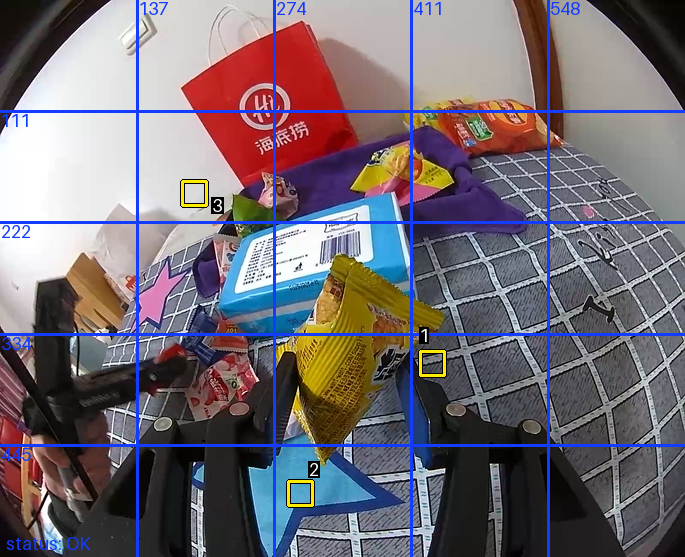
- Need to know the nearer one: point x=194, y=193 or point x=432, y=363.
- Point x=432, y=363
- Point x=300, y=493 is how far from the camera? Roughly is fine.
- ~13cm
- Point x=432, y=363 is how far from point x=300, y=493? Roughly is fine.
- ~12cm
